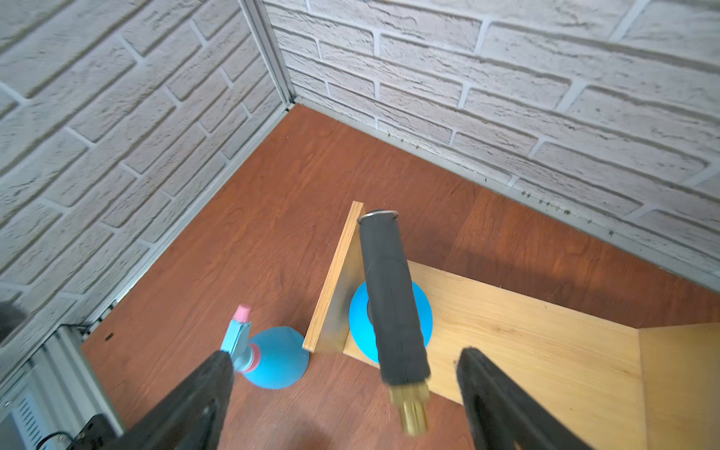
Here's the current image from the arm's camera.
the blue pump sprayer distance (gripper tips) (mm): 294
